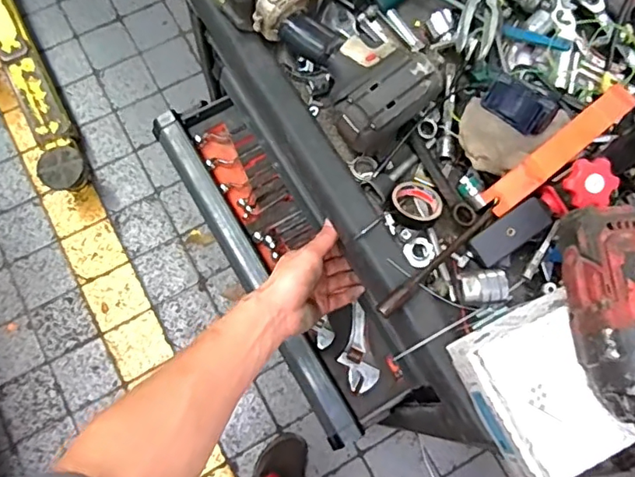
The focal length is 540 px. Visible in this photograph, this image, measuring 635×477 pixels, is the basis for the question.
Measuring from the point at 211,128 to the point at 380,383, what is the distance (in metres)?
0.48

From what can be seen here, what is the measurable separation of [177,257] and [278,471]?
64.6 centimetres

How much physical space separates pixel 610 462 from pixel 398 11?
3.836 ft

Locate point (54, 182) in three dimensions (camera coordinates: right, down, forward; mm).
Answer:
(-711, -151, 1452)

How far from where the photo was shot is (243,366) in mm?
527

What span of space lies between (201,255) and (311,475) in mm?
671

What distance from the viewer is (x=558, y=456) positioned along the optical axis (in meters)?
0.45

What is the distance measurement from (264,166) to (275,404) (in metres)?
0.81

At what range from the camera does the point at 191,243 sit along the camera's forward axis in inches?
61.93

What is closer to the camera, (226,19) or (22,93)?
(226,19)

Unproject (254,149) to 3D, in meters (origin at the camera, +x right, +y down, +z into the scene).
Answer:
(-0.101, -0.143, 0.865)

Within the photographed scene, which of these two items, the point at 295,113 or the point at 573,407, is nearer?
the point at 573,407

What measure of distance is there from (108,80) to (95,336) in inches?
31.94

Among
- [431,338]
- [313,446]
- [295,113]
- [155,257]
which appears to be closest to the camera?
[431,338]

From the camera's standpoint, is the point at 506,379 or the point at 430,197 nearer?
the point at 506,379

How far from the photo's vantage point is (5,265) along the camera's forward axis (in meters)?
1.54

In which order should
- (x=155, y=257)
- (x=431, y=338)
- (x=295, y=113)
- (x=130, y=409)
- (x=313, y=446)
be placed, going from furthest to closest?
(x=155, y=257) → (x=313, y=446) → (x=295, y=113) → (x=431, y=338) → (x=130, y=409)

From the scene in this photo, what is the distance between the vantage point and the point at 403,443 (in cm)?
142.3

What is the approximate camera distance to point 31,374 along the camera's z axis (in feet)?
4.76

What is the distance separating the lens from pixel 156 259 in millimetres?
1555

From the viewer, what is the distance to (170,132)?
0.84 metres

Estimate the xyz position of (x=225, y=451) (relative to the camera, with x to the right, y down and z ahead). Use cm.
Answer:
(-24.2, 55.8, 141.5)

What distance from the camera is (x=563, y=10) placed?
67.3cm
